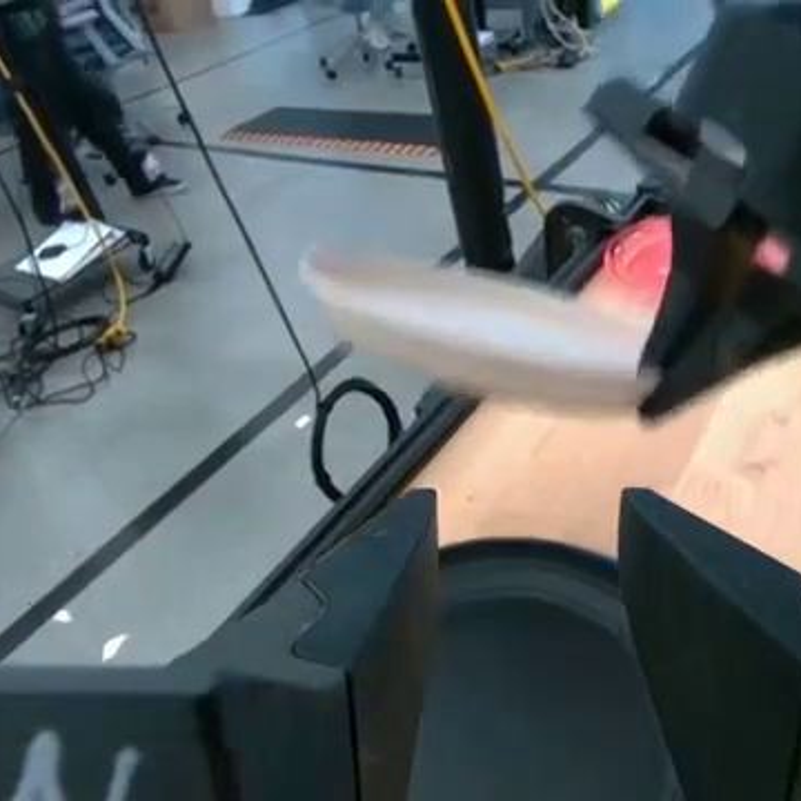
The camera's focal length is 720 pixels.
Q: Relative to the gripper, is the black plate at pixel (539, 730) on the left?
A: no
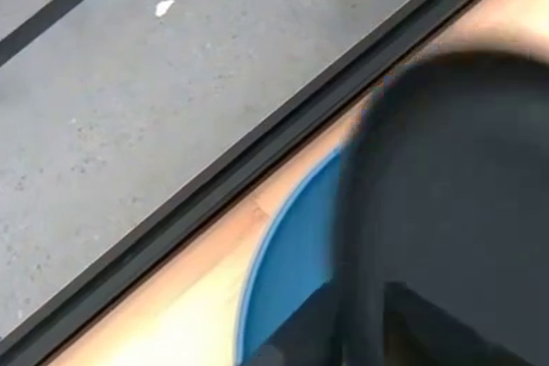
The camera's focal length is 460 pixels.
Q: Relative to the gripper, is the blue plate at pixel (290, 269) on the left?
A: yes
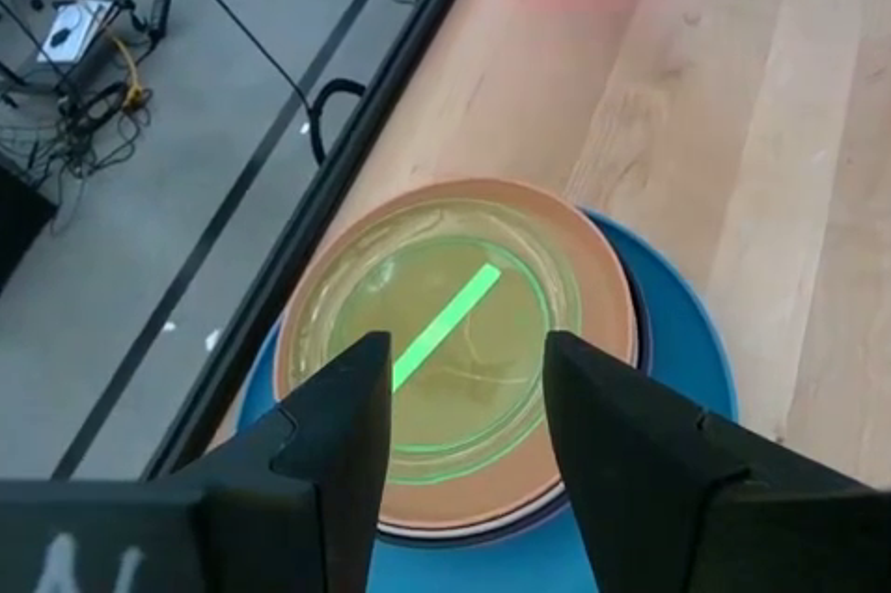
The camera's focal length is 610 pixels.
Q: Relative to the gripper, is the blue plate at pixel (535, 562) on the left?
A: no
